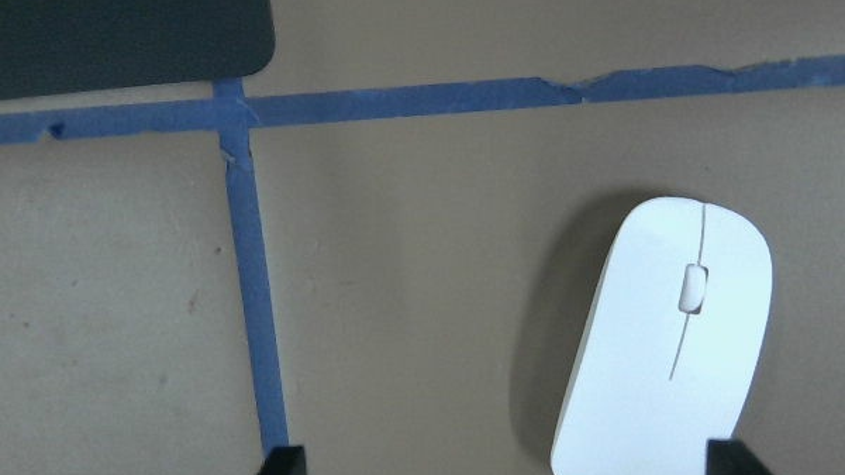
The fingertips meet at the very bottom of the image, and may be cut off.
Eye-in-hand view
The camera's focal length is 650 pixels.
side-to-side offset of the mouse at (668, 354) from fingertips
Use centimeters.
right: 5.7

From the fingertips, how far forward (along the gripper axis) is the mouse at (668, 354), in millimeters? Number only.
51

